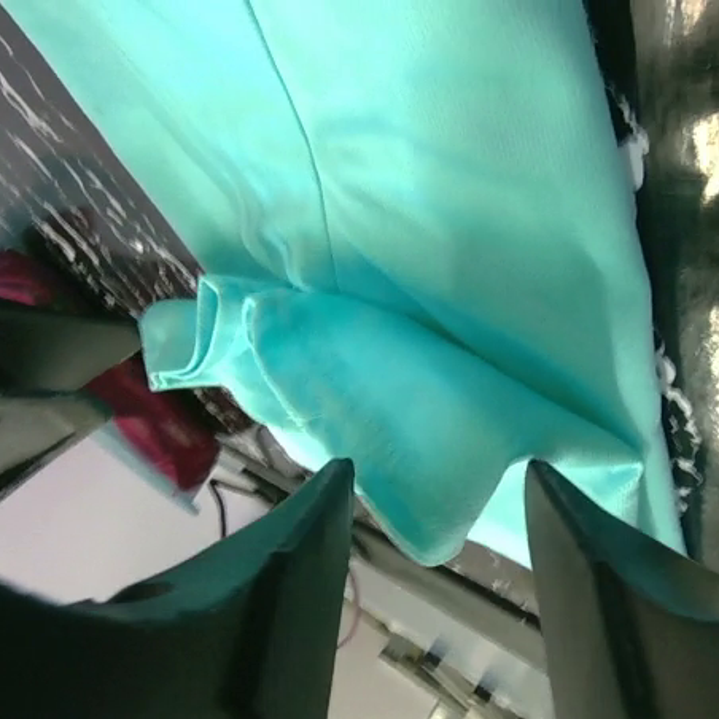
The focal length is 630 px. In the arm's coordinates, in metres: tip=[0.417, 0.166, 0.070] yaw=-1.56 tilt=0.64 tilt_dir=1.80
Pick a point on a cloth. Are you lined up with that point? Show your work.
Cloth: pixel (439, 239)
Spot straight below the gripper: (534, 348)
Error right in the picture: about -0.032 m
Error up in the picture: about 0.022 m
Picture right, in the arm's axes = (cos(yaw), sin(yaw)) = (cos(-1.56), sin(-1.56)) = (0.011, -1.000)
Picture up, in the arm's axes = (-sin(yaw), cos(yaw)) = (1.000, 0.011)
Move = error right * picture right + error up * picture up = -0.032 * (0.011, -1.000) + 0.022 * (1.000, 0.011) = (0.022, 0.032) m
Goal = tip + move = (0.417, 0.166) + (0.022, 0.032) = (0.439, 0.198) m
Distance to move = sqrt(0.022^2 + 0.032^2) = 0.039 m
Lined up (within 0.02 m)? 0.039 >= 0.02, so no
